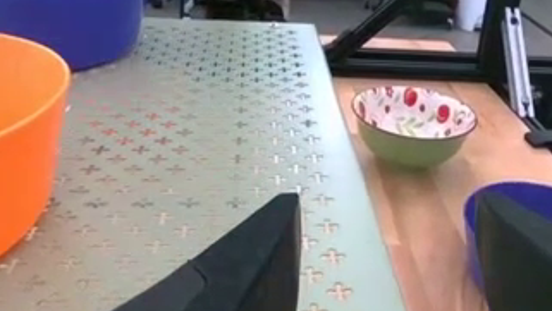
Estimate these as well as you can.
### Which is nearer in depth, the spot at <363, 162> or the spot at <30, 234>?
the spot at <30, 234>

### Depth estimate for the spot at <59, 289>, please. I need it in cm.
16.6 cm

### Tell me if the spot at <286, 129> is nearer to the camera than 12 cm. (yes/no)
no

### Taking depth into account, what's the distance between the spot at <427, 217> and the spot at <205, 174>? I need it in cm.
29.1 cm

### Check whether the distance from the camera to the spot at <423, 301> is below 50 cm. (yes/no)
yes

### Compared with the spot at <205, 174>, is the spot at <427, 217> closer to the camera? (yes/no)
no

